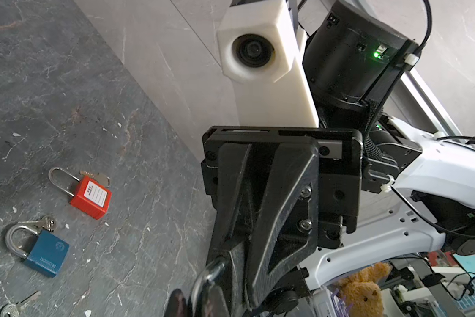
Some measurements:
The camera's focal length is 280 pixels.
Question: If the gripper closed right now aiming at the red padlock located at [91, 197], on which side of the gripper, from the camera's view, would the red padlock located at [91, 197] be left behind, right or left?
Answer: left

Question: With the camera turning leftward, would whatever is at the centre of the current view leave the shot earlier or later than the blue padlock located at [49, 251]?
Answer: earlier

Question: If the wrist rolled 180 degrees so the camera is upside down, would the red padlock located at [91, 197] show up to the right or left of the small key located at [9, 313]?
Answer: left

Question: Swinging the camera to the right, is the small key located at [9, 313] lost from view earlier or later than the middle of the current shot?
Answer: earlier

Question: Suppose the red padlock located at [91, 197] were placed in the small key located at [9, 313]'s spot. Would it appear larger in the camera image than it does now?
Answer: yes

